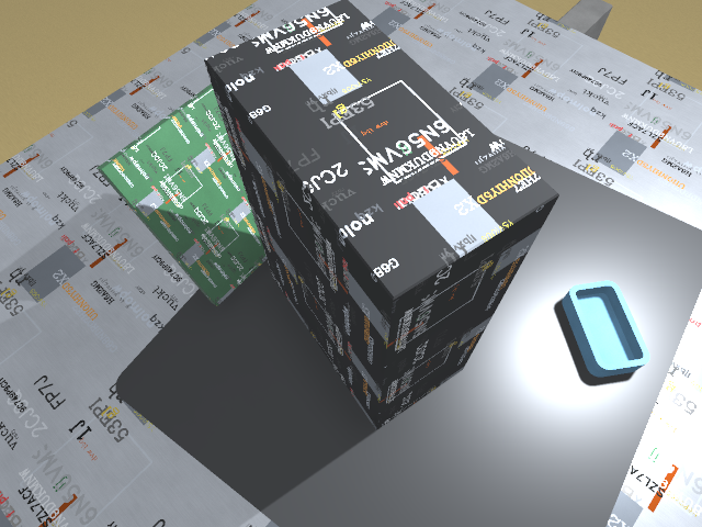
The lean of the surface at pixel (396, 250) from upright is 90°.
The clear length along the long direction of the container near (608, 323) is 2.6 in.
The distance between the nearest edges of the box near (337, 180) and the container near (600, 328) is 4.0 in.
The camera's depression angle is 61°.
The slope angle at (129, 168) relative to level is 59°.
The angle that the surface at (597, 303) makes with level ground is 0°.
